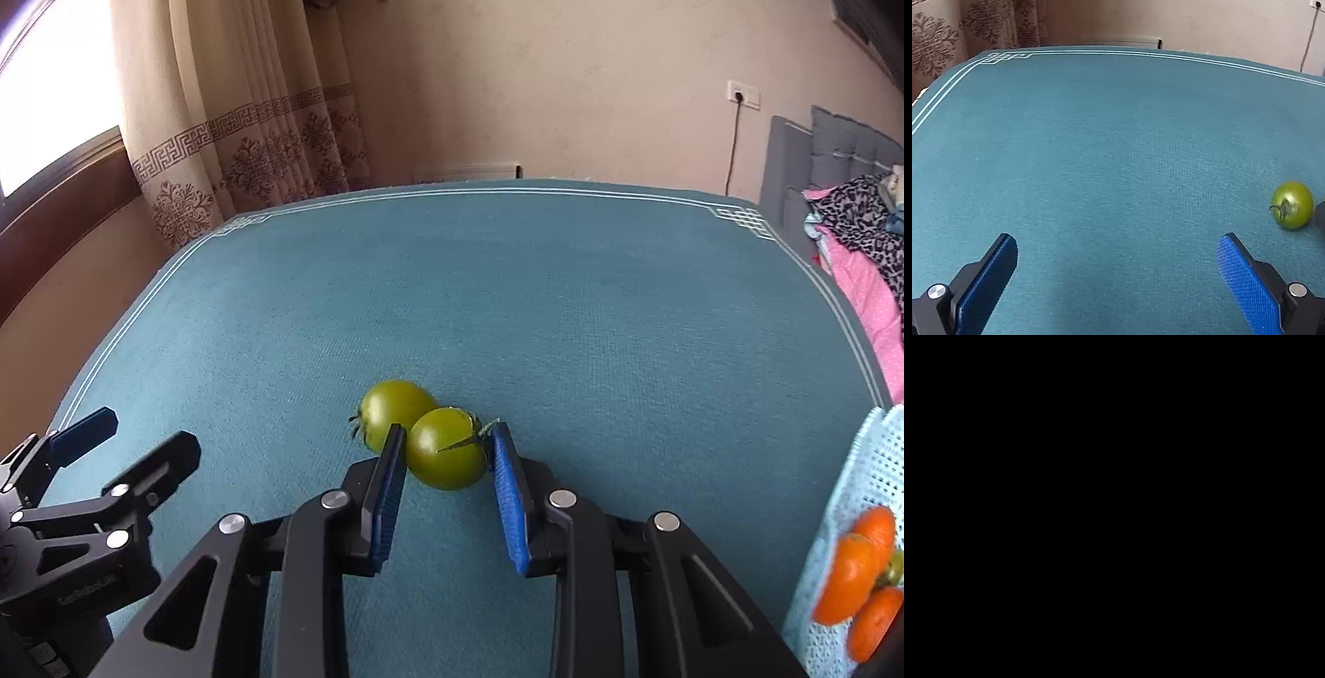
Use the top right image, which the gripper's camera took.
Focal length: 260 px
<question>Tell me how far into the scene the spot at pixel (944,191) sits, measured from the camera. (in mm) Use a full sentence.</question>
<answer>The spot at pixel (944,191) lies at roughly 173 mm from the camera.</answer>
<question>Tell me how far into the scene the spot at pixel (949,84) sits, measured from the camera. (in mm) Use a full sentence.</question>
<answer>The spot at pixel (949,84) lies at roughly 286 mm from the camera.</answer>
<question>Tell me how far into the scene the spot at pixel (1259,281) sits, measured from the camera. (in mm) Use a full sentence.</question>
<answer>The spot at pixel (1259,281) lies at roughly 73 mm from the camera.</answer>
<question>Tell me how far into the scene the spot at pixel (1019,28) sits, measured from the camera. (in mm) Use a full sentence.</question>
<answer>The spot at pixel (1019,28) lies at roughly 835 mm from the camera.</answer>
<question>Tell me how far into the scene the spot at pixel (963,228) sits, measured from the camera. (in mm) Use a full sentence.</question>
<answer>The spot at pixel (963,228) lies at roughly 154 mm from the camera.</answer>
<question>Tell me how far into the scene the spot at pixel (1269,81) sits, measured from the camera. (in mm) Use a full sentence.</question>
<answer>The spot at pixel (1269,81) lies at roughly 348 mm from the camera.</answer>
